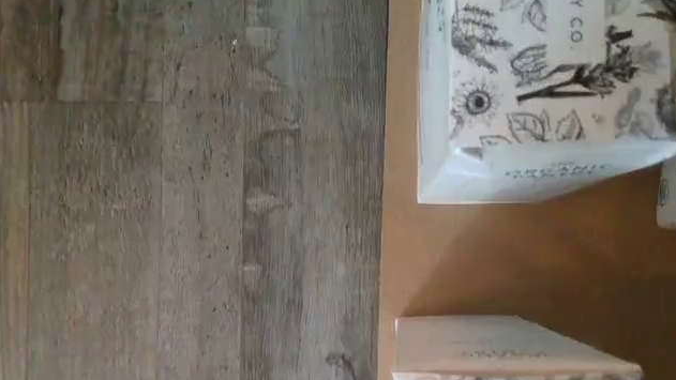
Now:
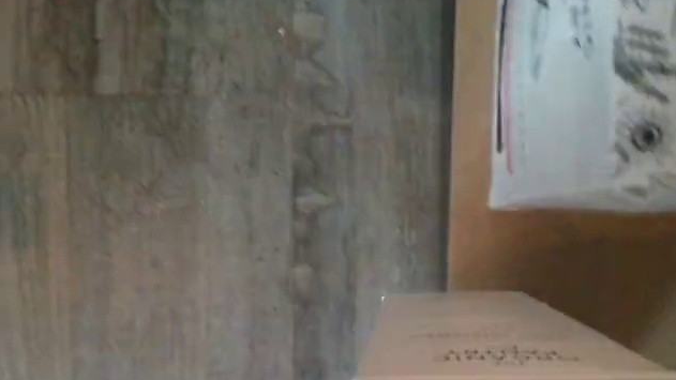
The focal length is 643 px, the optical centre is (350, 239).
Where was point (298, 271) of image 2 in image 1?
[247, 268]
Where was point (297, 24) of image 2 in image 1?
[249, 35]
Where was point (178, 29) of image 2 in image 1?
[137, 40]
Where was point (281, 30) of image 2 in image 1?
[234, 41]
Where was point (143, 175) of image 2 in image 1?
[100, 175]
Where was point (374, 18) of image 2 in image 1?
[321, 31]
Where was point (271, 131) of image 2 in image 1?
[223, 134]
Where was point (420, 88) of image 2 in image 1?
[364, 95]
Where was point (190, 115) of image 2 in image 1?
[146, 119]
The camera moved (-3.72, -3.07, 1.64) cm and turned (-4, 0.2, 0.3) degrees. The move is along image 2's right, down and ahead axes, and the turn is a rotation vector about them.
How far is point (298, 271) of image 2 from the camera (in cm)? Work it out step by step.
Match in image 1: (247, 268)
Lens distortion: small
Without the rotation = (247, 268) rotated by (4, -0.2, -0.3) degrees = (245, 224)
Shift in x = 245 - 298 = -53 px
Pixels from centre = 245 - 350 = -105 px
Depth = (focal length * move right - pixels from centre * move ahead) / shift = (643 * (-3.72) - (-105) * 1.64) / (-53) = (-2391.96 - (-172.2)) / (-53) = -2219.76 / (-53) = 41.9 cm
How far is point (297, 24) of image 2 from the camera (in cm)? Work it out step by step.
Match in image 1: (249, 35)
Lens distortion: small
Without the rotation = (249, 35) rotated by (4, -0.2, -0.3) degrees = (243, -15)
Shift in x = 243 - 297 = -54 px
Pixels from centre = 243 - 350 = -107 px
Depth = (focal length * move right - pixels from centre * move ahead) / shift = (643 * (-3.72) - (-107) * 1.64) / (-54) = (-2391.96 - (-175.48)) / (-54) = -2216.48 / (-54) = 41.0 cm
